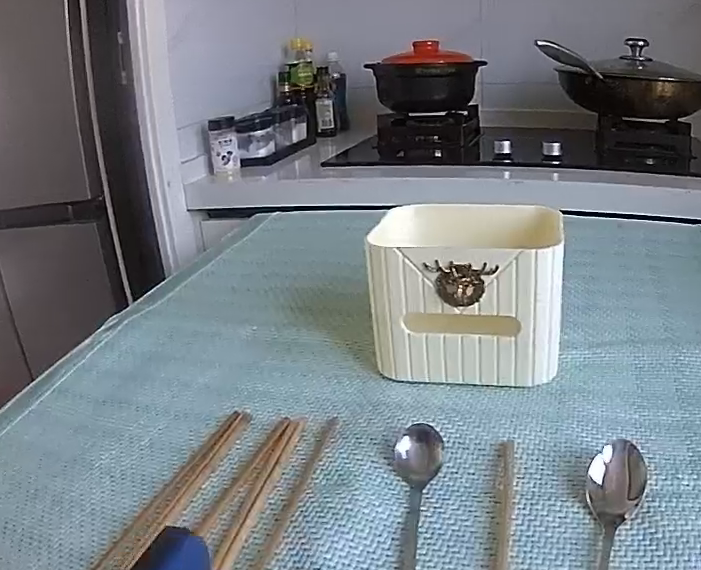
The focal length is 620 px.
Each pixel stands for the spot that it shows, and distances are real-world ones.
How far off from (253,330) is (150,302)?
0.659 ft

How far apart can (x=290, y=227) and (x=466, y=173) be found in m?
0.302

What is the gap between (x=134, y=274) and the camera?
47.08 inches

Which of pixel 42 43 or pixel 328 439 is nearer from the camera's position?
pixel 328 439

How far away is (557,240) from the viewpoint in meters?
0.501

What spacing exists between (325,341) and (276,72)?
3.401ft

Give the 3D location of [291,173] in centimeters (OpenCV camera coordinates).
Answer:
(-11.2, -20.6, 112.6)

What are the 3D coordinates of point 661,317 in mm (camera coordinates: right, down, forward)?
(332, 31, 600)

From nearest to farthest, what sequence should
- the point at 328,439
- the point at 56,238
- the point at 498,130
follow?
the point at 328,439 < the point at 56,238 < the point at 498,130

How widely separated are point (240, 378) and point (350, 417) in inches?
5.31

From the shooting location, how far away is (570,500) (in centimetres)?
37.4

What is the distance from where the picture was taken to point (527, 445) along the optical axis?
1.419ft

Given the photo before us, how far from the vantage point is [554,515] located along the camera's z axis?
0.364 meters

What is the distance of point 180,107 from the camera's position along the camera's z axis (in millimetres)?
1120

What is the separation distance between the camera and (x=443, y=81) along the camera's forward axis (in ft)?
3.841

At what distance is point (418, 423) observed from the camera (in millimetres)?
469

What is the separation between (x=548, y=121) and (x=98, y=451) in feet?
4.176

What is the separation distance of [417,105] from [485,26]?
37.9 cm

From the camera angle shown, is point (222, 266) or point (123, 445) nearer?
point (123, 445)

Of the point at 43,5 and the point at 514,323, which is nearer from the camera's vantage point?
the point at 514,323

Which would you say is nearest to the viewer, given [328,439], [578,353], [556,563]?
[556,563]

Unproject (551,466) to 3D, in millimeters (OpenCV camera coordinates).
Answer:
(141, 129, 407)

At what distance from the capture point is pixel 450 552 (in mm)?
349
